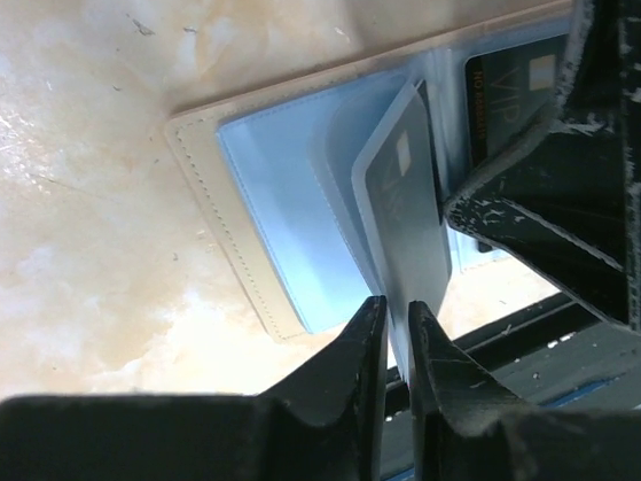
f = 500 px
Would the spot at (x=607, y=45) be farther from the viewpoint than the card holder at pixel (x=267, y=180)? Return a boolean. False
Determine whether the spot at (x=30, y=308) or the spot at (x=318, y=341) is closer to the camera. spot at (x=30, y=308)
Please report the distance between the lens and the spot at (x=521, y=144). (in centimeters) 12.5
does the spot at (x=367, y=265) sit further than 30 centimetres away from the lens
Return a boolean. False
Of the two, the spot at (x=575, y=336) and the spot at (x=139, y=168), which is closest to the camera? spot at (x=139, y=168)
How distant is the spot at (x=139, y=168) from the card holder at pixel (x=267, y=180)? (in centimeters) 3.8
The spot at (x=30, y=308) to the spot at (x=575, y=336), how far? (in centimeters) 25.6
